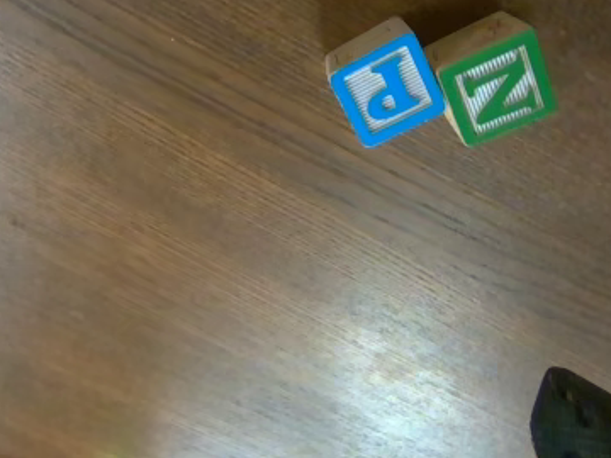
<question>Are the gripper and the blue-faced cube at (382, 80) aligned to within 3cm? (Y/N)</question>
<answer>N</answer>
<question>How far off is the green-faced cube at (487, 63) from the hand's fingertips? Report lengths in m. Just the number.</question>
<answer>0.141</answer>
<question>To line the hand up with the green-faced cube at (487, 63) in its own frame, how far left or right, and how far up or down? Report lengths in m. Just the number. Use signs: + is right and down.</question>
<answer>(0.083, -0.040)</answer>
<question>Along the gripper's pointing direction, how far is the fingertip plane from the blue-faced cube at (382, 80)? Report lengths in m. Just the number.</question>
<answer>0.111</answer>
